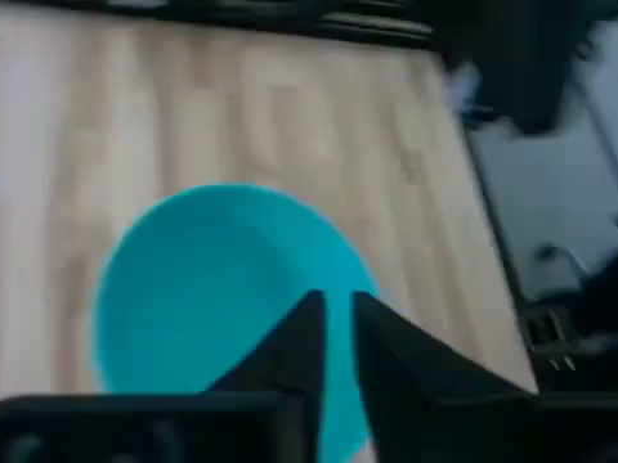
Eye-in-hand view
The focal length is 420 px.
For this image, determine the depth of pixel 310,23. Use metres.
Approx. 0.550 m
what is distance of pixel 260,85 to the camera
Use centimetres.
Approx. 51.0 cm
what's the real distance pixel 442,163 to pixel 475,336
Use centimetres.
Approx. 22.5 cm
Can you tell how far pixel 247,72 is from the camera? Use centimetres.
Approx. 51.2 cm
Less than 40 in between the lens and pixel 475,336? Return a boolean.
True
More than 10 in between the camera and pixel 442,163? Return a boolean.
True
